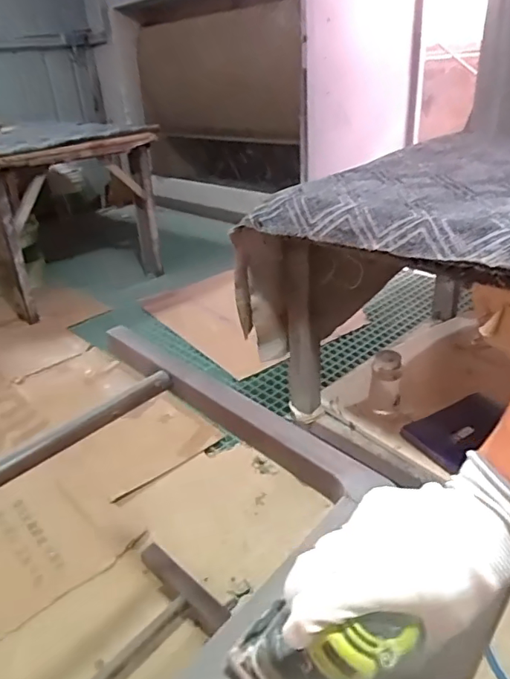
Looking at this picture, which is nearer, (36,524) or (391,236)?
(391,236)

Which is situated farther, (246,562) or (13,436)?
(13,436)

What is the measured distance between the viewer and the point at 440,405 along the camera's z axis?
134.5 cm

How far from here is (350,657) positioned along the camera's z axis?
11.64 inches

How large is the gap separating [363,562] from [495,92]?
2.193 m

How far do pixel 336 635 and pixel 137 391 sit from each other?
1.525ft

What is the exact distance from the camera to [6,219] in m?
2.306

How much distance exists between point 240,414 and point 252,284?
26.46 inches

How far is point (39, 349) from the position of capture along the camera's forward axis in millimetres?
2342

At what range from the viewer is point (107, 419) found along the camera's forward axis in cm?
68.3

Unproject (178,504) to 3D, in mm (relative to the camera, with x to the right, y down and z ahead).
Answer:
(-210, 455, 1384)

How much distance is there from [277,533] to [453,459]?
18.27 inches

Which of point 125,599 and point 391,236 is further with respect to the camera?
point 125,599

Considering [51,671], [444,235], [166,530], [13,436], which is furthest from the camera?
[13,436]

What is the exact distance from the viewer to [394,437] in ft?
4.196

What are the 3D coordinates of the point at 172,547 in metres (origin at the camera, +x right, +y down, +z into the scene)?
(-0.202, 0.511, 1.238)

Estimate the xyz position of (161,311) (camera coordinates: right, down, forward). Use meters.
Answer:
(-0.468, -0.140, 2.521)

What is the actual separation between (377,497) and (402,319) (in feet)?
5.759

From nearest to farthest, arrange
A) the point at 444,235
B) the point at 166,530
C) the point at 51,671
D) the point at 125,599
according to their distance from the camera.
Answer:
the point at 444,235 < the point at 51,671 < the point at 125,599 < the point at 166,530

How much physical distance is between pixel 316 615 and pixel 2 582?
1225mm

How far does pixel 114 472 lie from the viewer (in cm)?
148.2

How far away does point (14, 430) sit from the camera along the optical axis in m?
1.732

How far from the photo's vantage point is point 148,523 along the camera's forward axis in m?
1.318
